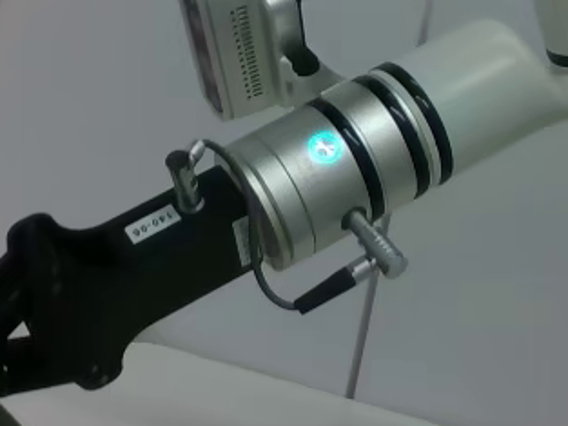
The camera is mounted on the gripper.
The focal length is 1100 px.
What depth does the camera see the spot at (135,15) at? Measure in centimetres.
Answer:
The spot at (135,15) appears at a camera distance of 86.2 centimetres.
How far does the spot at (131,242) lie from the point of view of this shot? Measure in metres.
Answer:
The z-distance from the camera to the spot at (131,242) is 0.443 metres.
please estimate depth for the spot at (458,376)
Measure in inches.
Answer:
The range from the camera to the spot at (458,376) is 31.7 inches.
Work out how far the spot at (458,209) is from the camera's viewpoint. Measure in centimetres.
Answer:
Seen from the camera, the spot at (458,209) lies at a depth of 79.4 centimetres.
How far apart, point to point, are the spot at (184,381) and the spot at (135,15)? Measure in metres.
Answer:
The actual distance between the spot at (184,381) and the spot at (135,15) is close to 0.288 metres.
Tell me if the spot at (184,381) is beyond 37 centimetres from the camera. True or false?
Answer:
True
